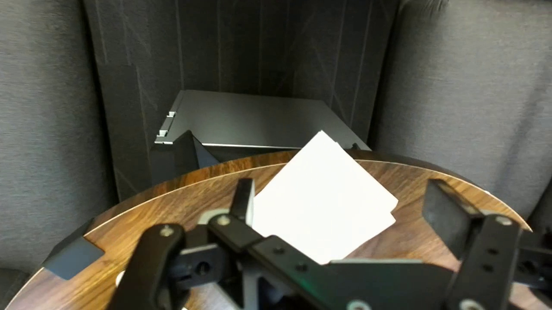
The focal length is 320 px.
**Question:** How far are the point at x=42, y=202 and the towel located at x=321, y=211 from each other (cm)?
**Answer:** approximately 100.1 cm

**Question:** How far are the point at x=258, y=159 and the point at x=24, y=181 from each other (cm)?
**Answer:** approximately 96.1 cm

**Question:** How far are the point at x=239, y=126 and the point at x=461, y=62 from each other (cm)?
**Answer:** approximately 68.1 cm

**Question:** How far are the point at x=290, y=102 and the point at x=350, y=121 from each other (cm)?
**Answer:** approximately 32.3 cm

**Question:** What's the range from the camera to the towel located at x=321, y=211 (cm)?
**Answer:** approximately 31.0 cm

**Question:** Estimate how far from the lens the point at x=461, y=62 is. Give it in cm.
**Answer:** approximately 93.8 cm

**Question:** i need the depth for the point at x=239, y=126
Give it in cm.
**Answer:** approximately 88.5 cm

